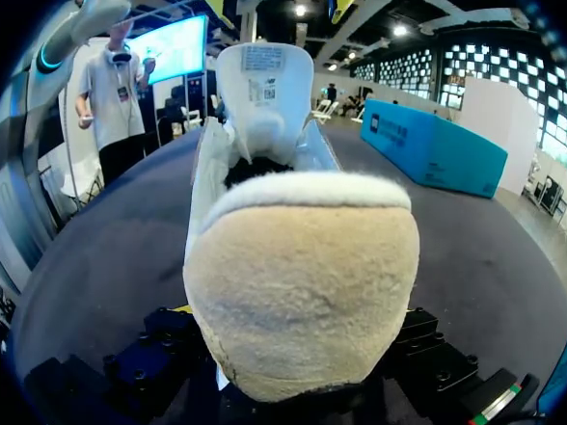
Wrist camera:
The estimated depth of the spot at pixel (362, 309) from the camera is 4.5 centimeters.
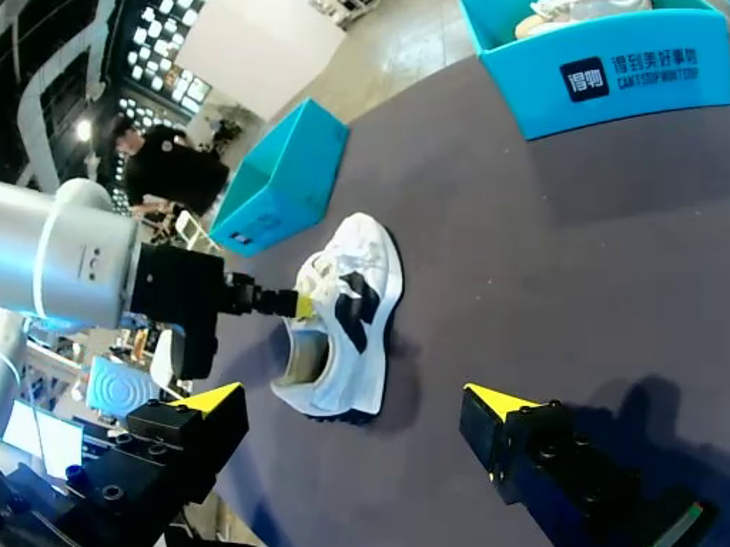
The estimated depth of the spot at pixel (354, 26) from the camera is 524.2 centimeters.
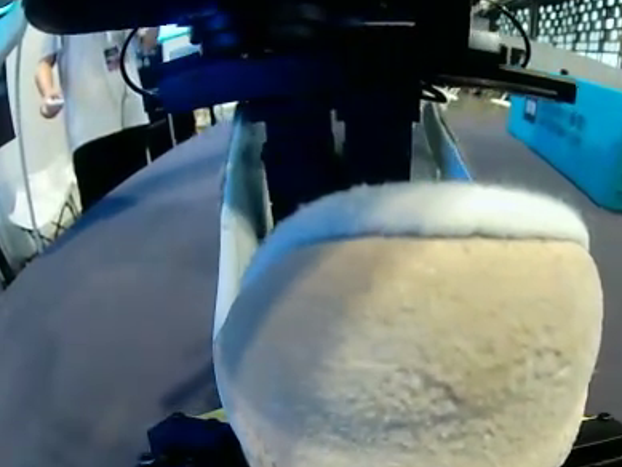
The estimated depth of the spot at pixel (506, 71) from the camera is 7.6 centimeters.
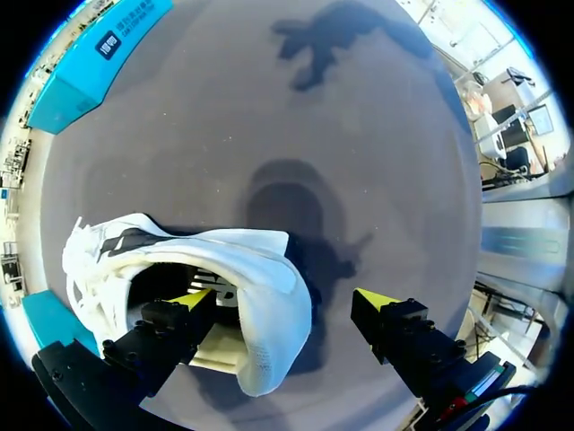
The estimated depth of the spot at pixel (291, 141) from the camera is 17.0 centimeters.
